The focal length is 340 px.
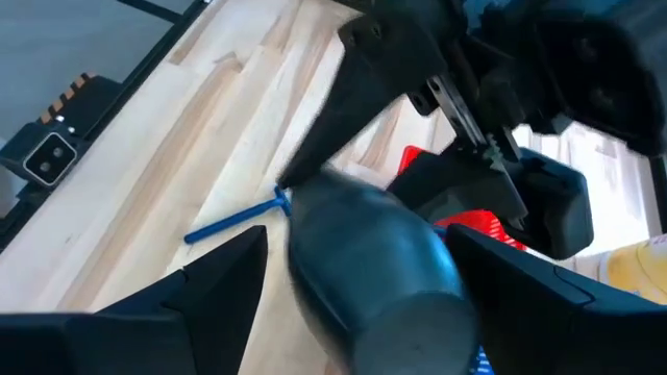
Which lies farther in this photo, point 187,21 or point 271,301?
point 187,21

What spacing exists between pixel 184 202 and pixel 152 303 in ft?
1.08

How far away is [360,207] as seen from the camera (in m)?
0.09

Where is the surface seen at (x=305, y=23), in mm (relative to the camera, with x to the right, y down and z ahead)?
(-40, -251, 520)

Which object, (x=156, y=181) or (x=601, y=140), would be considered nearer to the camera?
(x=156, y=181)

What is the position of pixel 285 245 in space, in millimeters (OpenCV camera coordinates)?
(-50, 63, 365)

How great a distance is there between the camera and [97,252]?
0.33 metres

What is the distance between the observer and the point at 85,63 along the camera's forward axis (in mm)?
1349

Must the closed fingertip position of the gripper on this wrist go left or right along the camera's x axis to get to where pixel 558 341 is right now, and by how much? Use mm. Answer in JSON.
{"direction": "right", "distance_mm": 31}

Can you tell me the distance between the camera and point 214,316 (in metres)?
0.07

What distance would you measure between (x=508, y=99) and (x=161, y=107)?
393 mm

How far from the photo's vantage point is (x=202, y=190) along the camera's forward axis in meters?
0.37

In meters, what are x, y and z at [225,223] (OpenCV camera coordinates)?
(-0.112, 0.038, 0.356)

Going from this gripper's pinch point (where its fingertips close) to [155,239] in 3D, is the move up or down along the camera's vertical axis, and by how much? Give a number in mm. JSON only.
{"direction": "down", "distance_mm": 34}

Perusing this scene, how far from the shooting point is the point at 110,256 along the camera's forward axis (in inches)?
12.86

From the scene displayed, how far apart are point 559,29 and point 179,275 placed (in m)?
0.14

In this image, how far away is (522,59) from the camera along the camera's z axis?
128mm

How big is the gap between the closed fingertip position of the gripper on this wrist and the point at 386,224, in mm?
28

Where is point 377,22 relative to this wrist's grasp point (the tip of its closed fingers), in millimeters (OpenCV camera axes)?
(6, -77, 10)

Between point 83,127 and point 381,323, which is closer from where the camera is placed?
point 381,323

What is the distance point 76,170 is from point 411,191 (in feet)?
1.19

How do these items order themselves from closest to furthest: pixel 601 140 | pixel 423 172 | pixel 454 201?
pixel 454 201 → pixel 423 172 → pixel 601 140

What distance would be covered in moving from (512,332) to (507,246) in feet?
0.07

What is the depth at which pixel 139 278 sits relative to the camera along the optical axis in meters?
0.32

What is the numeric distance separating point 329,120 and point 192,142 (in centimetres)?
31.1

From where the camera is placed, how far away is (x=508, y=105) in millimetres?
135

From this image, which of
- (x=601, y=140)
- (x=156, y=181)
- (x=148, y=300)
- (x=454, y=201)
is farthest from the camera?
(x=601, y=140)
